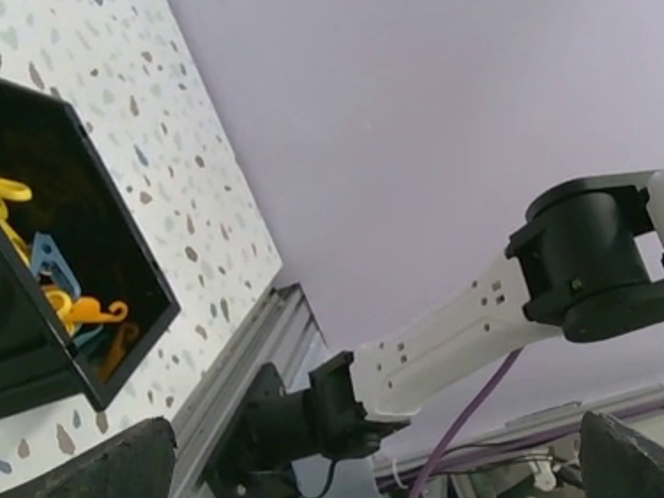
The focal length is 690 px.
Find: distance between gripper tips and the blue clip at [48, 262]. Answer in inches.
13.1 in
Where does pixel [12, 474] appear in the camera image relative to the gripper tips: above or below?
below
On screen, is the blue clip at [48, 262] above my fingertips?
yes
